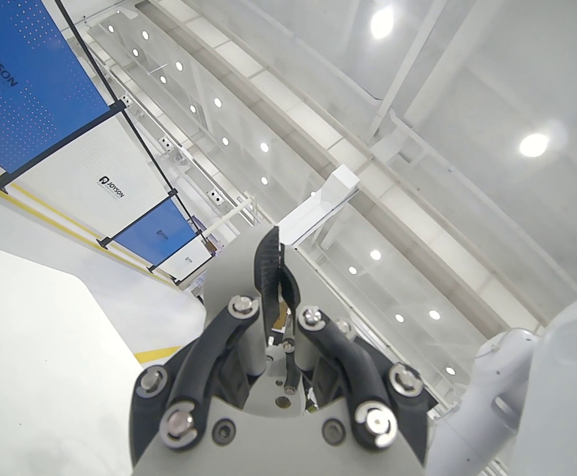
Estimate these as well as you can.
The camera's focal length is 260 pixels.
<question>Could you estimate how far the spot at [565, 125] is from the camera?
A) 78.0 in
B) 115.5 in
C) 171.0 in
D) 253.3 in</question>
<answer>B</answer>
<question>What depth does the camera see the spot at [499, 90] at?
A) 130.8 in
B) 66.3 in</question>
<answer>A</answer>
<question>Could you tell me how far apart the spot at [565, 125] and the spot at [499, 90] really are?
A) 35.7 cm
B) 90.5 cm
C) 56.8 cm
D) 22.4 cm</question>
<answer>B</answer>
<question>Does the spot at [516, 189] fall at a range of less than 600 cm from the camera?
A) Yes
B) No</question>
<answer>A</answer>
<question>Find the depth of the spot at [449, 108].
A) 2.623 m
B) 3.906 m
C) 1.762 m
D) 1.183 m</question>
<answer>B</answer>
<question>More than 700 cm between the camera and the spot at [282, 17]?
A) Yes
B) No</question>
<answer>B</answer>
